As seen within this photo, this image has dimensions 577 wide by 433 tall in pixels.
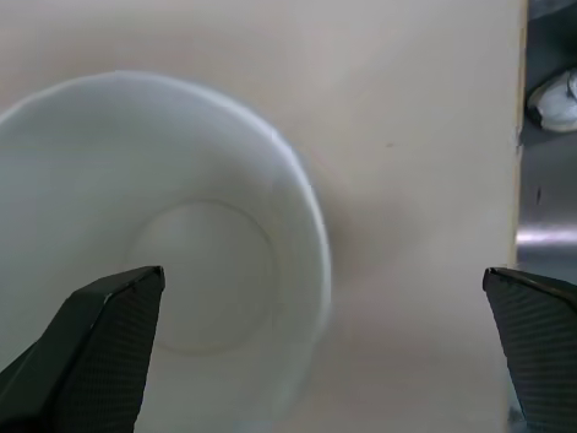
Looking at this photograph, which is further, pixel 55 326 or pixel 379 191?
pixel 379 191

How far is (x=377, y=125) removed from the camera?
0.581 feet

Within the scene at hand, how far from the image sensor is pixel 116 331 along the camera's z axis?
0.246ft

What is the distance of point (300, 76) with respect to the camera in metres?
0.179

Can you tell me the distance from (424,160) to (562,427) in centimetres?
11.4

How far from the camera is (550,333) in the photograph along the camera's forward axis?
0.263 ft

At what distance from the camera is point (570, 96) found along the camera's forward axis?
84.1 cm

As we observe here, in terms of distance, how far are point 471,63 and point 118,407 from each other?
167mm

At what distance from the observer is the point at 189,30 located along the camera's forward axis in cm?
18.2

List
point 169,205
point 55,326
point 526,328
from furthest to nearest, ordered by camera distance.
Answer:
point 169,205, point 526,328, point 55,326

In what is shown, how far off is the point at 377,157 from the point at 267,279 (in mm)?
59

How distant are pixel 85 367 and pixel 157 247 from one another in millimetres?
100

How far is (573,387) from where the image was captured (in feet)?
0.240

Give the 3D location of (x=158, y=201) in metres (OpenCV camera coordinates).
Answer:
(-0.042, -0.005, 0.154)

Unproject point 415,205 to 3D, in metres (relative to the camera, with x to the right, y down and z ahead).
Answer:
(0.045, -0.004, 0.173)

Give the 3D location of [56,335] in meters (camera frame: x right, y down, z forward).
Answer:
(-0.033, 0.017, 0.066)

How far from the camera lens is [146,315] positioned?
91mm

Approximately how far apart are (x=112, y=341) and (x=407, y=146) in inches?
5.21

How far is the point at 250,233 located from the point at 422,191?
6.3 cm

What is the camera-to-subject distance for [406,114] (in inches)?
7.01

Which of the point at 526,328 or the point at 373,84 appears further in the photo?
the point at 373,84

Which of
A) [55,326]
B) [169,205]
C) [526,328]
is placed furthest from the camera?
[169,205]
